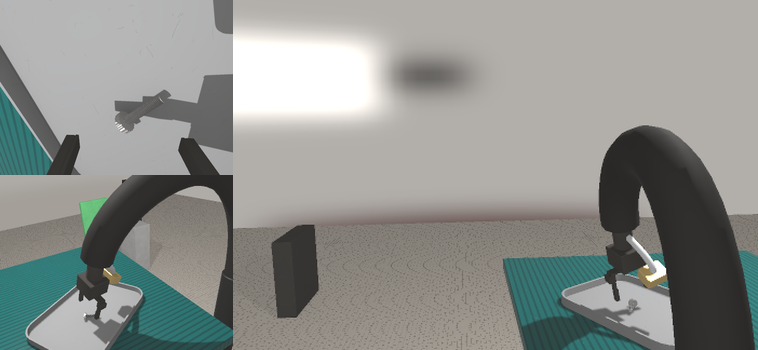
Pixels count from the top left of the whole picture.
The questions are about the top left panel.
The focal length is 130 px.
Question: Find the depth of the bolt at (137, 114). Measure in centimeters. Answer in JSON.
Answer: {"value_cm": 10.9}

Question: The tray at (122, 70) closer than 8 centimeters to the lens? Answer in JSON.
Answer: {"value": false}

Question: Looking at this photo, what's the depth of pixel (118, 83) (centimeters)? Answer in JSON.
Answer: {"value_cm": 11.5}

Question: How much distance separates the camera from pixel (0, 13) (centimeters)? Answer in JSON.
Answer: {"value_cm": 11.7}

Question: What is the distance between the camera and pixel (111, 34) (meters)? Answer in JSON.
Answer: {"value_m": 0.098}

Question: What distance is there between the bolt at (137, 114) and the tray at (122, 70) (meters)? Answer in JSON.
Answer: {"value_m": 0.037}

